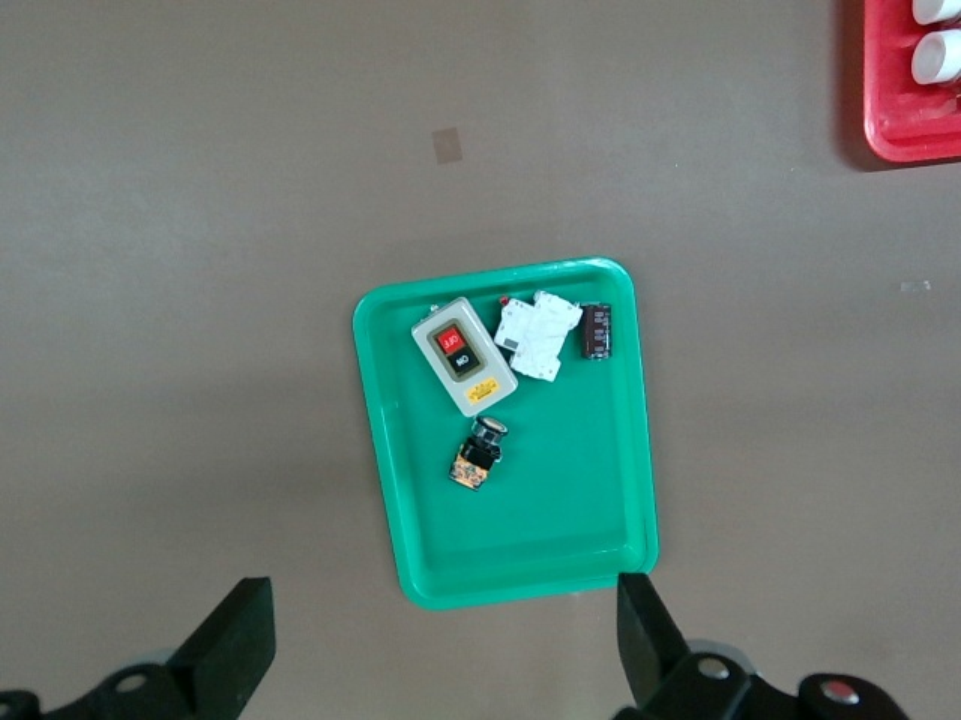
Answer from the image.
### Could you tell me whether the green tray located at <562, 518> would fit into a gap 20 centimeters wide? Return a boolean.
false

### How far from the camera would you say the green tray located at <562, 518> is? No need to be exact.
61 centimeters

